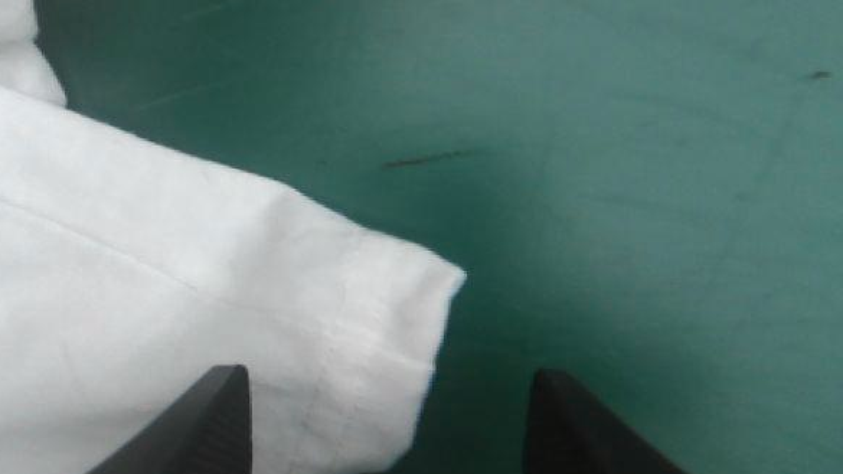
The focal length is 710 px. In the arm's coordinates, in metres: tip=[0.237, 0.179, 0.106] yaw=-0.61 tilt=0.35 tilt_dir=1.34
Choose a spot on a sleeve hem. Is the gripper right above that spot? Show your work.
Sleeve hem: pixel (382, 337)
Going straight down, the gripper lands at: (396, 397)
Error right in the picture ~ -0.003 m
Error up in the picture ~ 0.011 m
Picture right, in the arm's axes = (cos(yaw), sin(yaw)) = (cos(-0.61), sin(-0.61)) = (0.820, -0.573)
Picture up, in the arm's axes = (-sin(yaw), cos(yaw)) = (0.573, 0.820)
Move = error right * picture right + error up * picture up = -0.003 * (0.820, -0.573) + 0.011 * (0.573, 0.820) = (0.004, 0.011) m
Target = tip + move = (0.237, 0.179) + (0.004, 0.011) = (0.241, 0.190) m
Length of the move = sqrt(0.004**2 + 0.011**2) = 0.012 m
Lined up (within 0.02 m)? 0.012 < 0.02, so yes
